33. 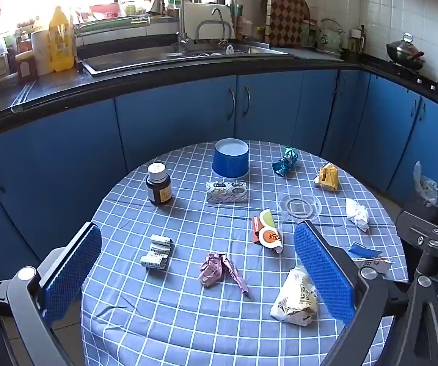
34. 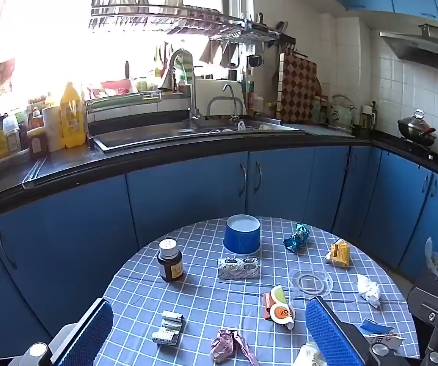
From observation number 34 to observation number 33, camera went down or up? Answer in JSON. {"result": "down"}
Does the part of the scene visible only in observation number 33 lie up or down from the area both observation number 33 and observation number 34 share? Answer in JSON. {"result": "down"}
